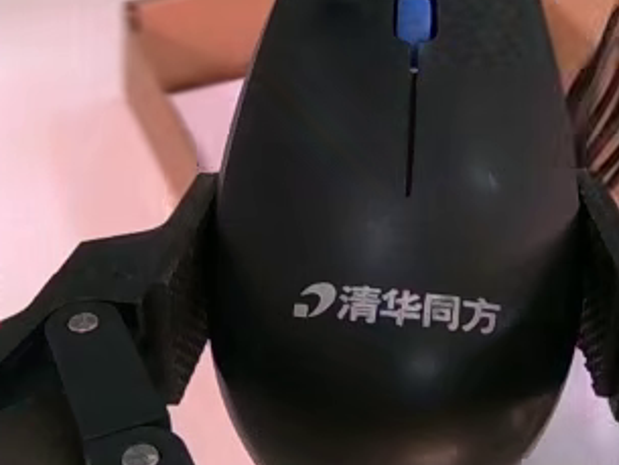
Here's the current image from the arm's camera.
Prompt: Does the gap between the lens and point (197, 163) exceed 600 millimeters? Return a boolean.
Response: False

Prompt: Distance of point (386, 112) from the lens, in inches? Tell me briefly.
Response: Seen from the camera, point (386, 112) lies at a depth of 5.1 inches.

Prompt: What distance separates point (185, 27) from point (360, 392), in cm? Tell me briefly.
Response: A string stretched from point (185, 27) to point (360, 392) would measure 23.6 centimeters.

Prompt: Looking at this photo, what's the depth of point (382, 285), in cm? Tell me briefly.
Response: From the viewpoint of this photo, point (382, 285) is 12.2 centimeters away.

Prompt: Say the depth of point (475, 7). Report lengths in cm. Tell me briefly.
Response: Relative to the camera, point (475, 7) sits at a depth of 14.5 centimeters.

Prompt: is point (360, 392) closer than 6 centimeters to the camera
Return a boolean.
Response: False

